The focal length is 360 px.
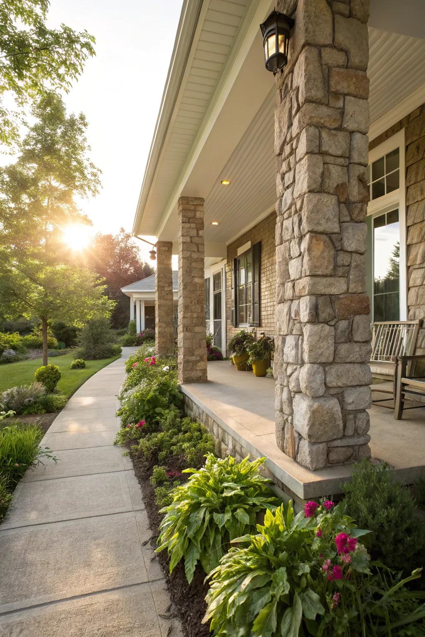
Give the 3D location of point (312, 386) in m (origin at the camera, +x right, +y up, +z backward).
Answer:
(0.53, -0.36, -1.93)

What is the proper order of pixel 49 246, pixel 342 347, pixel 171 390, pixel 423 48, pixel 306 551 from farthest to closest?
pixel 49 246 → pixel 171 390 → pixel 423 48 → pixel 342 347 → pixel 306 551

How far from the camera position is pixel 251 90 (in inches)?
116

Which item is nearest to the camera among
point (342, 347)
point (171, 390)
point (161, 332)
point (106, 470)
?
point (342, 347)

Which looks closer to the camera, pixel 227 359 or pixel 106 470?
pixel 106 470

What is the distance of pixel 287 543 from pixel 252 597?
245 mm

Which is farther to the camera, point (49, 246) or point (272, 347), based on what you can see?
point (49, 246)

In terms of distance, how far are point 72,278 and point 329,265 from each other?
8.61m

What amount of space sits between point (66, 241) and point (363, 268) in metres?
16.4

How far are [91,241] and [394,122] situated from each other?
26519 mm

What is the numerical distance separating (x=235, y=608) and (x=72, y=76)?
20.7 ft

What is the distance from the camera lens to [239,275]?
8.76m

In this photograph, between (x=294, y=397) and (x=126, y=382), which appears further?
(x=126, y=382)

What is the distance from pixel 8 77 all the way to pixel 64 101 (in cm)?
1208

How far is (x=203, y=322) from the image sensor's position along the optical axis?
17.8 feet

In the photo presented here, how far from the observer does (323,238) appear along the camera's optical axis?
1942 millimetres

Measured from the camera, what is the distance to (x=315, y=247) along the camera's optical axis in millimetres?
1928

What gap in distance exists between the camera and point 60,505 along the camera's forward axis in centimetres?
290

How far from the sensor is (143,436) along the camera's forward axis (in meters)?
4.33

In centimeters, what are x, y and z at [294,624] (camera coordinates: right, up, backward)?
(28, -107, -126)

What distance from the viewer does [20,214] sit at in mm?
11242

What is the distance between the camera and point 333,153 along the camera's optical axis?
1964mm

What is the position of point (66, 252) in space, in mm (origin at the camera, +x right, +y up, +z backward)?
(-6187, 2799, -15320)
